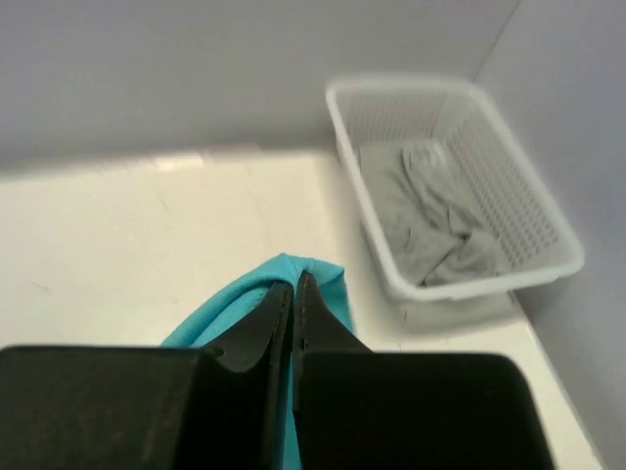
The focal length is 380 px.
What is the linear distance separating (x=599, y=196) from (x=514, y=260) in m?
0.133

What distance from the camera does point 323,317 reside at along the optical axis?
3.86 inches

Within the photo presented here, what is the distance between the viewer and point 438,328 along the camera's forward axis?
49.6 cm

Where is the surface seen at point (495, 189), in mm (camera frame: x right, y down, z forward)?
(275, -78, 575)

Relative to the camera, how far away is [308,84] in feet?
1.803

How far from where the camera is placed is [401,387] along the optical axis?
0.032m

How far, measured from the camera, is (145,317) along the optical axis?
1.444ft

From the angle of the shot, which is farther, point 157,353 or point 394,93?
point 394,93

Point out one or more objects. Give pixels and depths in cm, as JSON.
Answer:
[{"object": "turquoise t-shirt", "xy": [293, 269], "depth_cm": 13.7}]

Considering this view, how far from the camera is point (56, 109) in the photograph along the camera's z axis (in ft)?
1.576

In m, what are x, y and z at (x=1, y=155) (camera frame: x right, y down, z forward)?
(-0.425, -0.117, 0.516)

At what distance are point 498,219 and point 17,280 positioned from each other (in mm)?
636

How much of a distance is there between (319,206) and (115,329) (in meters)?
0.307

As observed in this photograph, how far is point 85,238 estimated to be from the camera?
47.7 cm

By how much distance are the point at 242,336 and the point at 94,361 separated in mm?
53

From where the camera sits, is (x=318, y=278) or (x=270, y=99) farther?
(x=270, y=99)

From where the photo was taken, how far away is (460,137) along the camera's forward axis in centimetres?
63.8

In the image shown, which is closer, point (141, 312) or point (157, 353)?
point (157, 353)
